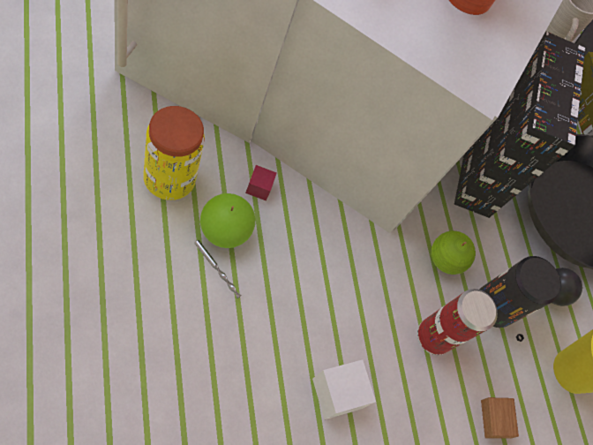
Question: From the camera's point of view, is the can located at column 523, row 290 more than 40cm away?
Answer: Yes.

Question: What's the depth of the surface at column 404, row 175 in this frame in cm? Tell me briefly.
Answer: It's 85.7cm away.

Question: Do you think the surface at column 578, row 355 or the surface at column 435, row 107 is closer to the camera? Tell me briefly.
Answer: The surface at column 435, row 107 is nearer.

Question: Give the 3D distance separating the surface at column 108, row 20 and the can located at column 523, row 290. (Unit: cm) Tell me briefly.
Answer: Just about 69.8cm.

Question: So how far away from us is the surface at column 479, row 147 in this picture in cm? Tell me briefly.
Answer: Approximately 100.3cm.

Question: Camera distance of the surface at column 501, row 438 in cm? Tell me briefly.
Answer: Around 89.3cm.

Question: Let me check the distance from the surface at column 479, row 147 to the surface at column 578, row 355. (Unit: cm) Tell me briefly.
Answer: Looks like 32.7cm.

